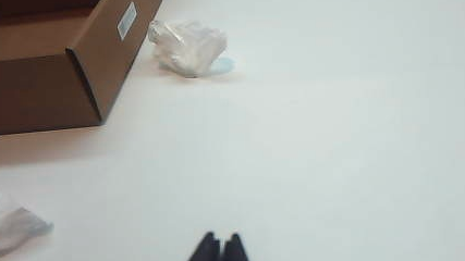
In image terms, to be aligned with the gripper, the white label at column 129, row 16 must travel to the right.
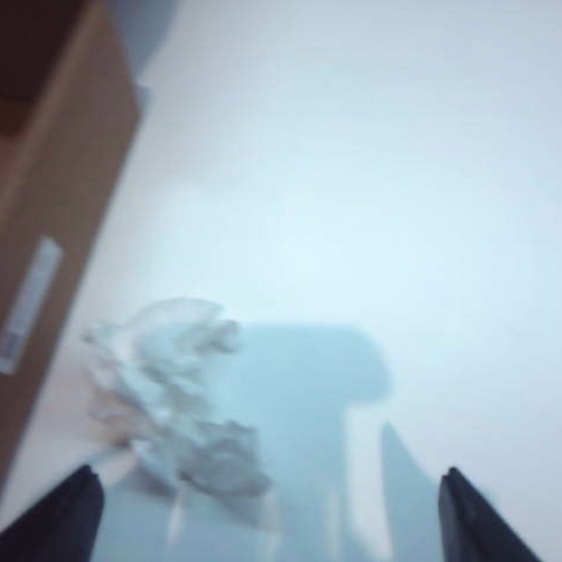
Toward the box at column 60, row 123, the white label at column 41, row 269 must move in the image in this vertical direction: up.
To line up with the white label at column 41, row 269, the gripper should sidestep left.
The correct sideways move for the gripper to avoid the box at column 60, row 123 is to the right.
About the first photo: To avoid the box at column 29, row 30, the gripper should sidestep right.
